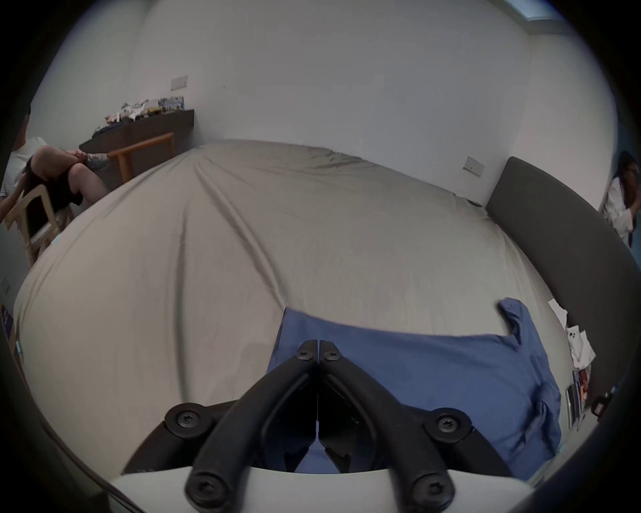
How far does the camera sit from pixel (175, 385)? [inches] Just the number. 5.2
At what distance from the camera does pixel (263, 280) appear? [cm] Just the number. 26.6
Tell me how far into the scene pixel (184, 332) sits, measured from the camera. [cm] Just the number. 18.0
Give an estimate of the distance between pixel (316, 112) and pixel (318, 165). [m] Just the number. 0.488
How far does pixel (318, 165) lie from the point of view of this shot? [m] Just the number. 0.763
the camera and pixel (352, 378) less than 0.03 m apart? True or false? false
